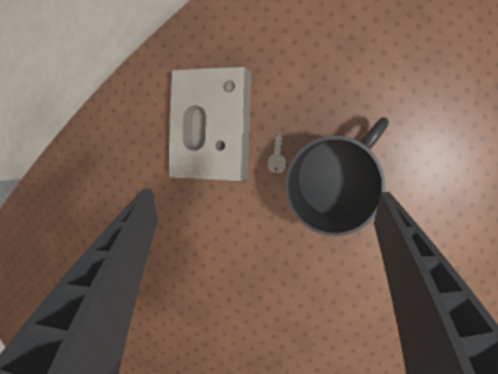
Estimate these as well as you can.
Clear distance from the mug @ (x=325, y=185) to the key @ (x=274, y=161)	1.4 cm
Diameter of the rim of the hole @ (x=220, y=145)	1.2 cm
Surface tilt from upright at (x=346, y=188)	90°
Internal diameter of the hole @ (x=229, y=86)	1.4 cm
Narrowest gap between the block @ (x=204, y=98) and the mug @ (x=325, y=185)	5.7 cm
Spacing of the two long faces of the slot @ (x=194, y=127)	2.9 cm
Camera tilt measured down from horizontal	74°
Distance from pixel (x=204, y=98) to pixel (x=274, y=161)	10.7 cm
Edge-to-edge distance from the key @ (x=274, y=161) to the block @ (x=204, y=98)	2.4 cm
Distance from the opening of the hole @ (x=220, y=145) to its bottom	2.2 cm
